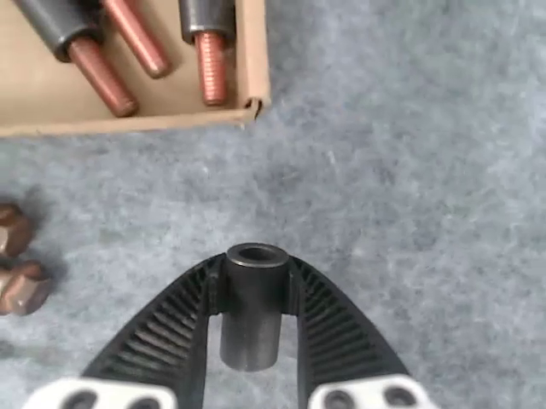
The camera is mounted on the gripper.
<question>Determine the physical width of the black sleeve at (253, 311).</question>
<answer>about 0.7 in</answer>
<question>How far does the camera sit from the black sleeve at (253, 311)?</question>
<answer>about 4.5 in</answer>
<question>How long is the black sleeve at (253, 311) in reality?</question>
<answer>about 1.5 in</answer>
